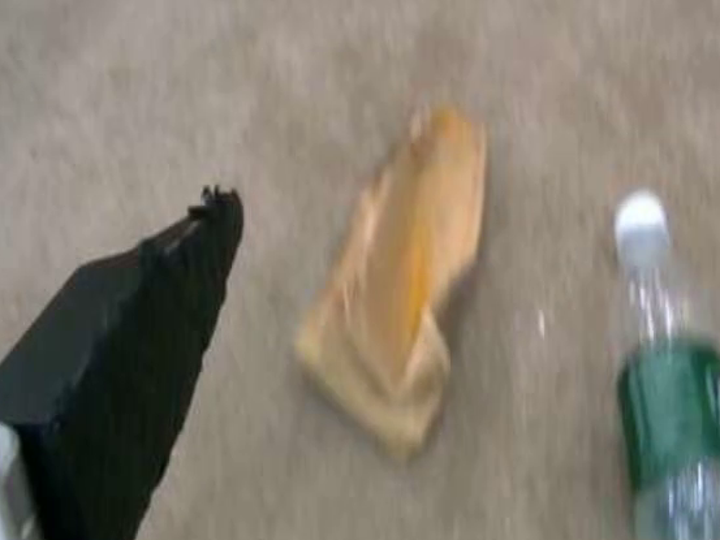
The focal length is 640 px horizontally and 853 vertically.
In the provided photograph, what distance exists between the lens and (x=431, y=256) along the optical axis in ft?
1.206

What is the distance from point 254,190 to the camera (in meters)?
0.458

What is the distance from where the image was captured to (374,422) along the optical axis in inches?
13.26

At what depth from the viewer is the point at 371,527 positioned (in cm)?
33.1

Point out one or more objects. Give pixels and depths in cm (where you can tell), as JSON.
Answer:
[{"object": "clear green-labelled bottle", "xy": [680, 413]}, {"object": "crumpled tan paper", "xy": [400, 281], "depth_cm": 34.9}]

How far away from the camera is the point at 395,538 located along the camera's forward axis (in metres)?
0.327

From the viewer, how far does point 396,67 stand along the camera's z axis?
50.5cm

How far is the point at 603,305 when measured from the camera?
37.4 centimetres

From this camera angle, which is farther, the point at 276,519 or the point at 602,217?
the point at 602,217

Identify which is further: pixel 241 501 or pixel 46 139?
pixel 46 139

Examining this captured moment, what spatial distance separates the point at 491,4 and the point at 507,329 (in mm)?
255

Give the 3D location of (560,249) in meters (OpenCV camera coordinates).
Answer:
(0.132, -0.010, 0.399)

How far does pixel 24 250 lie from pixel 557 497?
36.6 centimetres

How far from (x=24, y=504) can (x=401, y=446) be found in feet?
0.894

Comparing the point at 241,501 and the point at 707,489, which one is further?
the point at 241,501

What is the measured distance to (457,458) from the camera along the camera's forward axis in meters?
0.342

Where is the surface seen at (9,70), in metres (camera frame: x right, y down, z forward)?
(-0.285, -0.124, 0.560)
